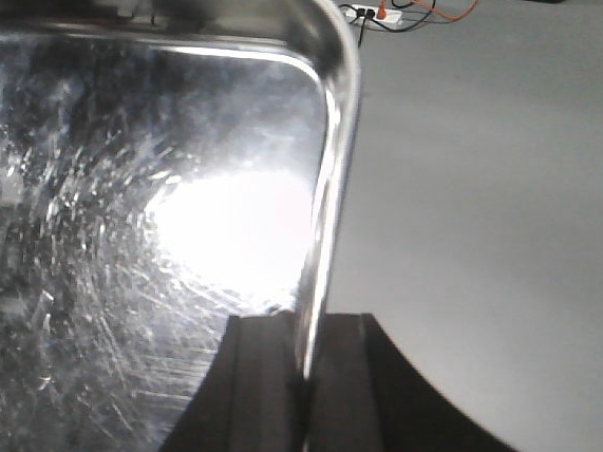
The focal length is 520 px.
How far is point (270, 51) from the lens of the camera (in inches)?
7.06

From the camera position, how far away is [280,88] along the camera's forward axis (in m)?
0.176

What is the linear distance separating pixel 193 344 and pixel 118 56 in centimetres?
10.7

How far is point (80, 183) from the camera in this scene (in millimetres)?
181

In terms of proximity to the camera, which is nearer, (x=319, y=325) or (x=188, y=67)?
(x=319, y=325)

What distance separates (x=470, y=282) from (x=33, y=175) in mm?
993

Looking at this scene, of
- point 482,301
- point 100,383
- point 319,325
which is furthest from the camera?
point 482,301

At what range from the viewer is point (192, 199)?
173 millimetres

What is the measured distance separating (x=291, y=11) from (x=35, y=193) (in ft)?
0.360

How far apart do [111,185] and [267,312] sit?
0.070 metres

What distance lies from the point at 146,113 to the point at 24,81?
0.182ft

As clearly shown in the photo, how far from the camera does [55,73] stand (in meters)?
0.194

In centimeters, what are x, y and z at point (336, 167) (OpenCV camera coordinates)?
(1.1, -1.9, 16.8)

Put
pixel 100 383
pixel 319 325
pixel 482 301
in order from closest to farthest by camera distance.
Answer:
1. pixel 319 325
2. pixel 100 383
3. pixel 482 301

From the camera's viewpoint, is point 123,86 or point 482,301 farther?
point 482,301

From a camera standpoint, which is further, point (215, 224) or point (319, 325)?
point (215, 224)

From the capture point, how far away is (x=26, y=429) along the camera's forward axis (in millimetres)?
165

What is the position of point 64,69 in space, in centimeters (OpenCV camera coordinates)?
(-8.8, -5.9, 19.3)

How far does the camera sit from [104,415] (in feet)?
0.533

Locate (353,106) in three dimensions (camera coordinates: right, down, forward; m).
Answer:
(0.017, -0.039, 0.168)

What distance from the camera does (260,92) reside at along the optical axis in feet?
0.579

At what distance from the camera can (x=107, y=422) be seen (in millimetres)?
162

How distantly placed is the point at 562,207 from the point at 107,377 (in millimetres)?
1151
